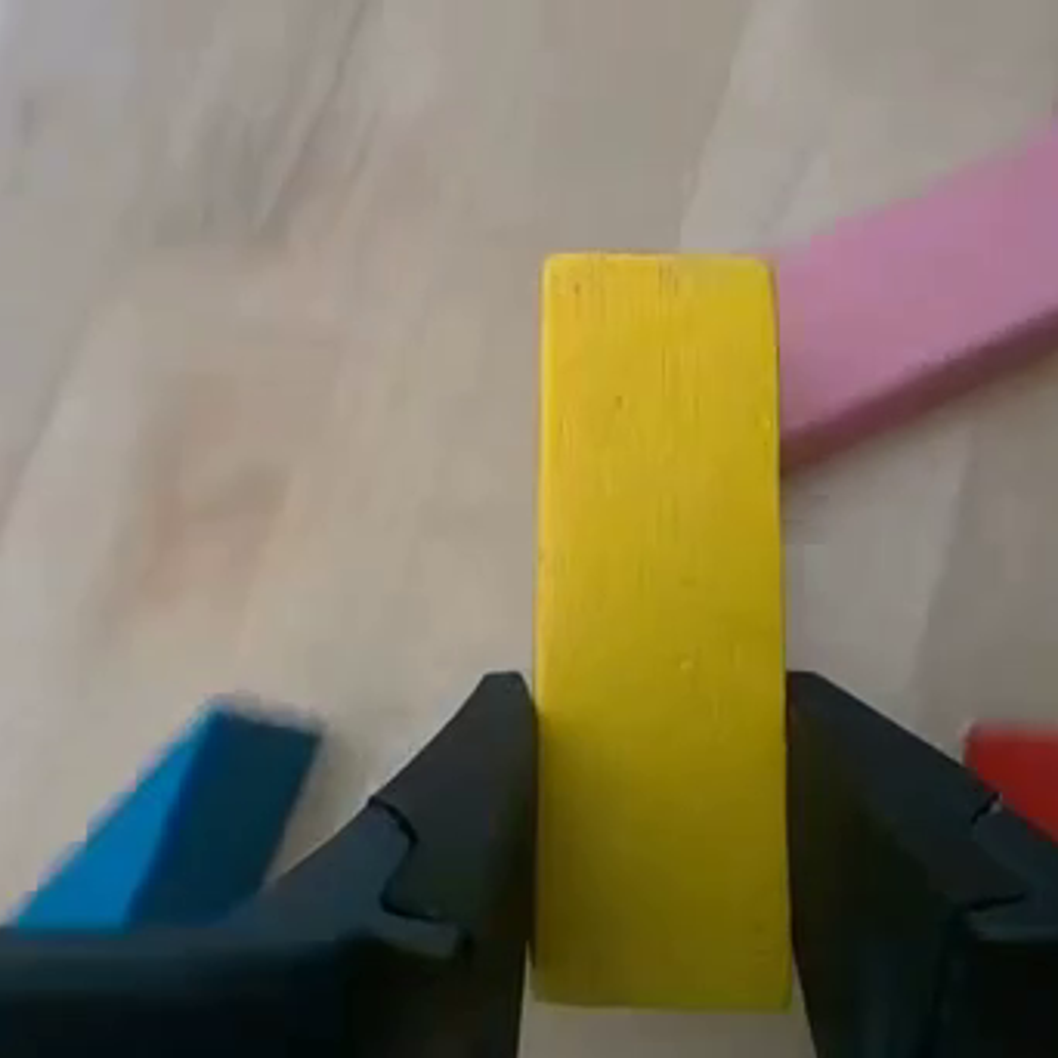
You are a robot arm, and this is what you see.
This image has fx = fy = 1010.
Input: Which is nearer to us in this shot, the yellow block or the pink bar?
Output: It looks like the yellow block is nearer.
Input: The yellow block — how wide is it in reality (cm)?
Output: 2.4 cm wide.
Input: The yellow block at (x=660, y=589) is how far from the pink bar at (x=1028, y=255) (cm)?
Output: roughly 6.9 cm
Input: What's the overall length of the yellow block (cm)?
Output: Maybe 7.4 cm.
